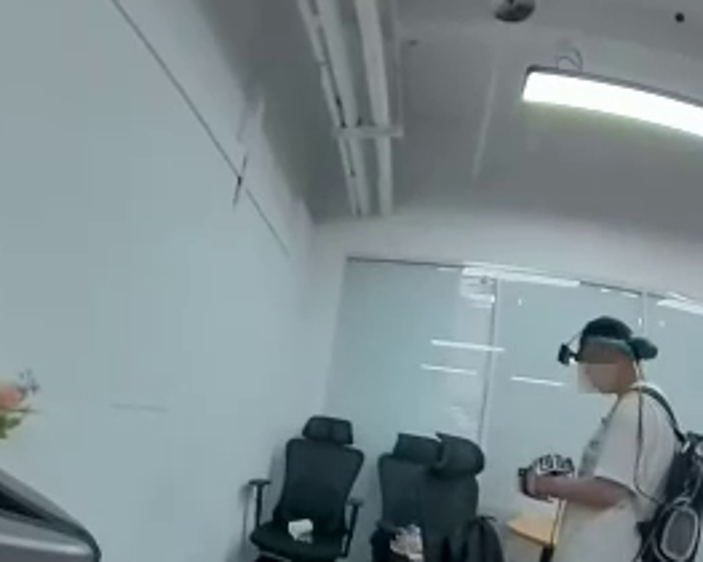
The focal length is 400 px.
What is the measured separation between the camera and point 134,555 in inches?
39.16

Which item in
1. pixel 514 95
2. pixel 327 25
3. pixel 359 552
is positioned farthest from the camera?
pixel 514 95

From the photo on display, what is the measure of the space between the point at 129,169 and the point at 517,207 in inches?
106.19

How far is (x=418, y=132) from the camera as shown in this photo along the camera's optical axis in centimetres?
327.0

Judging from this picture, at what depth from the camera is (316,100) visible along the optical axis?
275.8 cm

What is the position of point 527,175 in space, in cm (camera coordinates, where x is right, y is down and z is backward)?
(132.6, -82.1, -311.7)

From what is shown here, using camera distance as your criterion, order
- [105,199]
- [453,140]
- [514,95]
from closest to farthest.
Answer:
[105,199], [514,95], [453,140]

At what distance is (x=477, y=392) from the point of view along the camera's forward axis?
264.3 centimetres

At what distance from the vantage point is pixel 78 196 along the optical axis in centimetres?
88.4

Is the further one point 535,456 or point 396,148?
point 396,148

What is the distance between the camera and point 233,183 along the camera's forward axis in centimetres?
174.6

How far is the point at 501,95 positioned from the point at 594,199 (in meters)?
1.022

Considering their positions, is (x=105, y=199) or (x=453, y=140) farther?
(x=453, y=140)

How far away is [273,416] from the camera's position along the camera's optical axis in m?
2.330

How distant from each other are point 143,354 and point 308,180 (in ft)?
6.678

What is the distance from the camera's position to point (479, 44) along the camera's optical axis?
99.30 inches

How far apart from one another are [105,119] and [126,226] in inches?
12.01

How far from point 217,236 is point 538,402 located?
2254mm

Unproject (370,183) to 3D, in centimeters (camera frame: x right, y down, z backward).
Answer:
(13.2, -65.6, -281.5)

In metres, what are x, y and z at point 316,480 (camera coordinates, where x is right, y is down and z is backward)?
(-0.182, 1.223, -2.282)

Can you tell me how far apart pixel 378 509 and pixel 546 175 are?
2713 mm

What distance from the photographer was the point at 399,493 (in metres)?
2.239

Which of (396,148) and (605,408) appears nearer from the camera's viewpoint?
(605,408)
